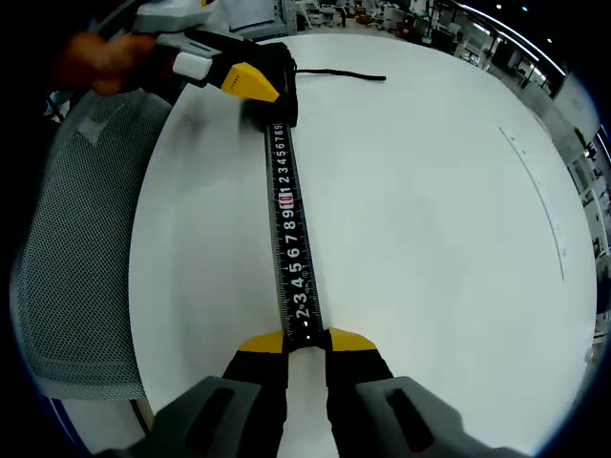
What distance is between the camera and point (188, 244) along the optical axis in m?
0.151

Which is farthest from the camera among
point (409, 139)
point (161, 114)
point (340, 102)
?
point (161, 114)

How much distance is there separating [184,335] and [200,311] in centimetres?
2.8

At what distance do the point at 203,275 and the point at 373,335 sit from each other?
135mm

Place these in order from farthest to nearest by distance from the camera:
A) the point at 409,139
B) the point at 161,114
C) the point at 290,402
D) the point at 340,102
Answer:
the point at 161,114, the point at 340,102, the point at 409,139, the point at 290,402

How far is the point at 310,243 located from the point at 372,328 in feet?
0.250

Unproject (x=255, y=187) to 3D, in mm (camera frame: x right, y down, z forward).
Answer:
(-46, -41, 166)

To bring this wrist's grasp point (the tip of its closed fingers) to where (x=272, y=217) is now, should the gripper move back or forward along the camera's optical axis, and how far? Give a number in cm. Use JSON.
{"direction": "forward", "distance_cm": 2.0}

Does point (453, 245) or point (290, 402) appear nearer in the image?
point (290, 402)

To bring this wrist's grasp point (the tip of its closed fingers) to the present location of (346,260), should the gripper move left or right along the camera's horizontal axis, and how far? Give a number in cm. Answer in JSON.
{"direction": "right", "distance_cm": 2.3}

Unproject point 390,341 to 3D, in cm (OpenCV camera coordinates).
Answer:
(5.8, 7.5, 12.0)

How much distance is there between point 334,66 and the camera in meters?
0.243

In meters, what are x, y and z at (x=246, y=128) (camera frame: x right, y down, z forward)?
(-0.068, -0.118, 0.193)

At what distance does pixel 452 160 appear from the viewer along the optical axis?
170mm

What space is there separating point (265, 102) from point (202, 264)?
0.162m

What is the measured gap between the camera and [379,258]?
0.462 ft

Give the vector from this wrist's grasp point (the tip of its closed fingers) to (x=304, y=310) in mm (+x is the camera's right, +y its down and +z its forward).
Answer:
(-7, -17, -11)

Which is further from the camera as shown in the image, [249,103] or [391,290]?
[249,103]

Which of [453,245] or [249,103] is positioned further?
[249,103]

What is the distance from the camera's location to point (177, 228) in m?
0.157

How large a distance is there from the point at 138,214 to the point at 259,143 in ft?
0.518

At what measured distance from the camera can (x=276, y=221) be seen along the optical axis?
0.450ft

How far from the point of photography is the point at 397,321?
12.5 centimetres

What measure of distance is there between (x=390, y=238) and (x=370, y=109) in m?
0.161

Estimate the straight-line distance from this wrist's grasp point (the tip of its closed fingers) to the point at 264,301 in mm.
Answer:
39

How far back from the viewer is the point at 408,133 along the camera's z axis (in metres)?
0.183

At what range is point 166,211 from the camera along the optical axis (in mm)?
164
